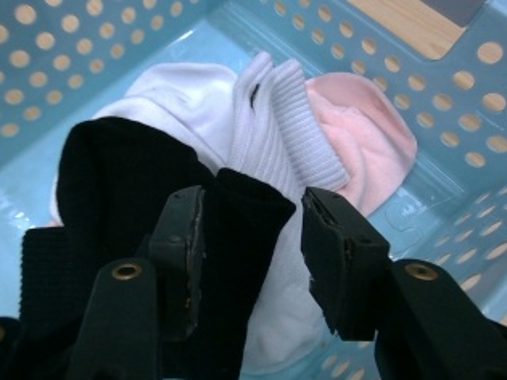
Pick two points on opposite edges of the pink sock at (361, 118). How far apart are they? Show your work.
Real size ≈ 7.2 cm
Edge pixels: (346, 73), (387, 198)
Apparent size = sqrt((387 - 346)^2 + (198 - 73)^2) = 132 px
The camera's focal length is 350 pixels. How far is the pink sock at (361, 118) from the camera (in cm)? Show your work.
Distance = focal length * real size / apparent size = 350 * 7.2 / 132 = 19.1 cm
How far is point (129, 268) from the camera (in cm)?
7.1
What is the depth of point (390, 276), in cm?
6.9
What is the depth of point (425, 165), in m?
0.189
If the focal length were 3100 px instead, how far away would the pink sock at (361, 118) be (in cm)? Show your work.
Distance = focal length * real size / apparent size = 3100 * 7.2 / 132 = 169.1 cm
